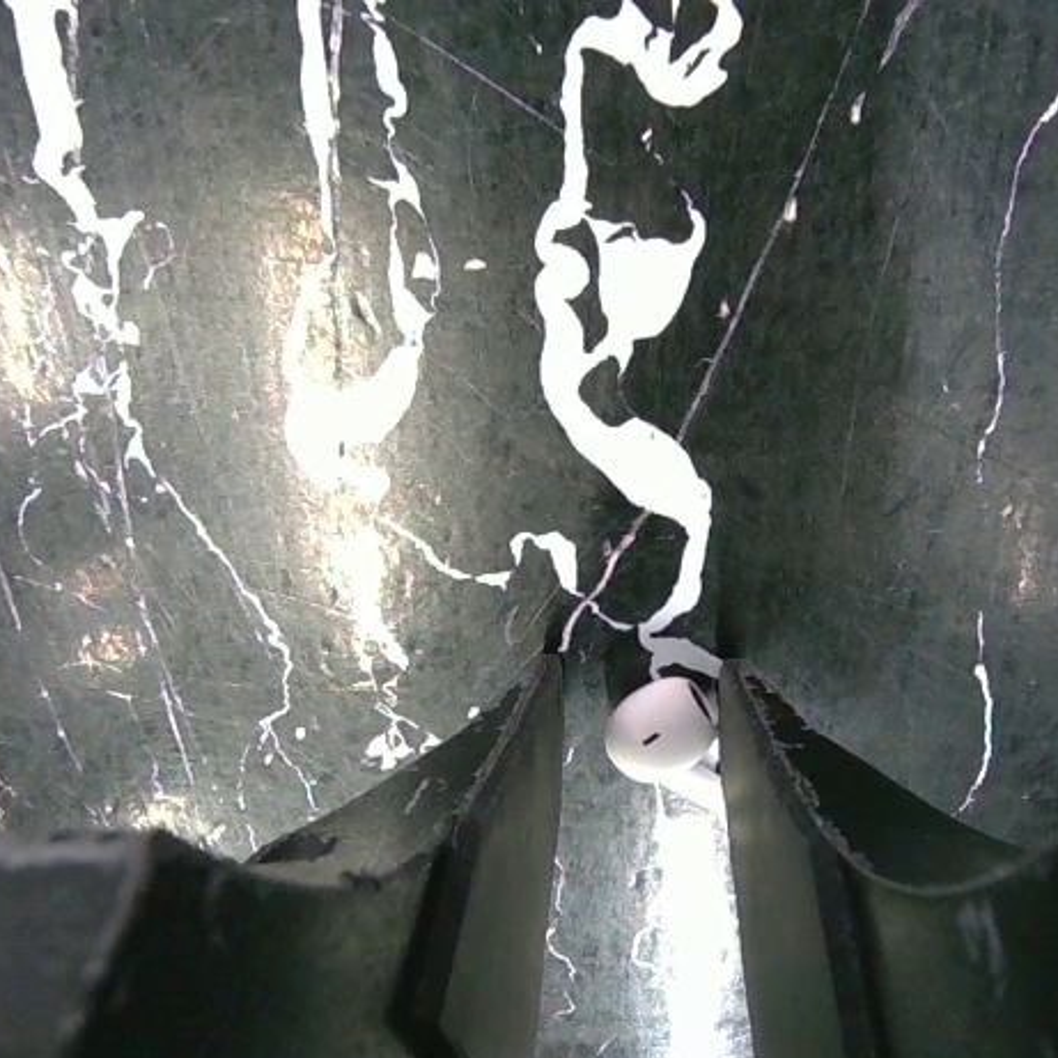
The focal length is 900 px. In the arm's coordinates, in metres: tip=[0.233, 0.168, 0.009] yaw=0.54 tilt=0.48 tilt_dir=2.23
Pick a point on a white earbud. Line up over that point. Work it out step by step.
White earbud: at (664, 724)
Going straight down, the gripper lands at: (635, 670)
Error right in the picture ≈ 0.005 m
Error up in the picture ≈ -0.008 m
Picture right, in the arm's axes = (cos(yaw), sin(yaw)) = (cos(0.54), sin(0.54)) = (0.858, 0.514)
Picture up, in the arm's axes = (-sin(yaw), cos(yaw)) = (-0.514, 0.858)
Move = error right × picture right + error up × picture up = 0.005 × (0.858, 0.514) + (-0.008) × (-0.514, 0.858) = (0.008, -0.004) m
New position = tip + move = (0.233, 0.168) + (0.008, -0.004) = (0.241, 0.164) m
Distance to move = √(0.008² + (-0.004)²) = 0.009 m
Lined up to begin with (within 0.02 m)? 0.009 < 0.02, so yes
